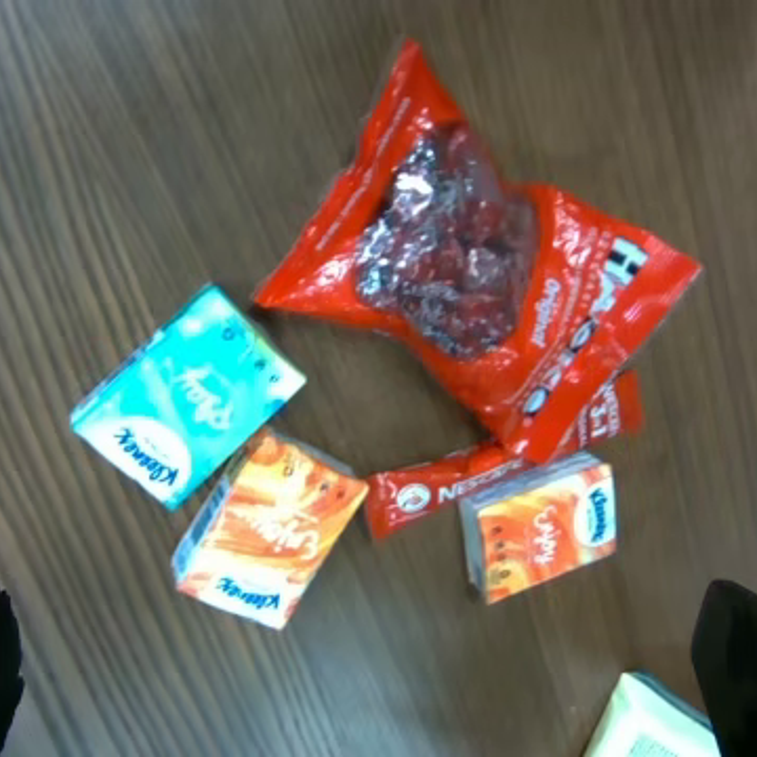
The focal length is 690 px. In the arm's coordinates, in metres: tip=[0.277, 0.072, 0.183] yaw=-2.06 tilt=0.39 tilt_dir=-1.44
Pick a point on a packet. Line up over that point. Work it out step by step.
Packet: at (287, 495)
Going straight down, the gripper lands at: (209, 368)
Gap right in the picture ≈ 0.029 m
Gap up in the picture ≈ -0.055 m
Picture right, in the arm's axes = (cos(yaw), sin(yaw)) = (cos(-2.06), sin(-2.06)) = (-0.470, -0.883)
Picture up, in the arm's axes = (-sin(yaw), cos(yaw)) = (0.883, -0.470)
Move = gap right · picture right + gap up · picture up = 0.029 · (-0.470, -0.883) + (-0.055) · (0.883, -0.470) = (-0.062, 0.000) m
New position = tip + move = (0.277, 0.072) + (-0.062, 0.000) = (0.215, 0.072) m
Length of the move = √((-0.062)² + 0.000²) = 0.062 m
Lined up before the move (within 0.02 m)? 0.062 ≥ 0.02, so no
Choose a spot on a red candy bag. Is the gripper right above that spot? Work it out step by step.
Red candy bag: at (461, 261)
Going straight down, the gripper lands at: (209, 368)
Gap right in the picture ≈ 0.097 m
Gap up in the picture ≈ 0.038 m
Picture right, in the arm's axes = (cos(yaw), sin(yaw)) = (cos(-2.06), sin(-2.06)) = (-0.470, -0.883)
Picture up, in the arm's axes = (-sin(yaw), cos(yaw)) = (0.883, -0.470)
Move = gap right · picture right + gap up · picture up = 0.097 · (-0.470, -0.883) + 0.038 · (0.883, -0.470) = (-0.012, -0.104) m
New position = tip + move = (0.277, 0.072) + (-0.012, -0.104) = (0.265, -0.032) m
Length of the move = √((-0.012)² + (-0.104)²) = 0.105 m
Lined up (within 0.02 m)? 0.105 ≥ 0.02, so no
